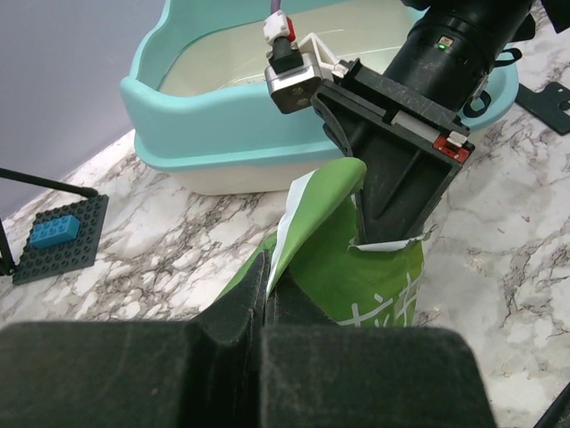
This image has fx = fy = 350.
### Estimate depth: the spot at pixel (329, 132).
26.5 cm

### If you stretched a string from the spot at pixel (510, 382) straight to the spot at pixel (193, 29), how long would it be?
62.4 cm

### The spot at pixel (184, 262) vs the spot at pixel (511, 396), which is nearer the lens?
the spot at pixel (511, 396)

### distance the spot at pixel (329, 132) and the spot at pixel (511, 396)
26.7 cm

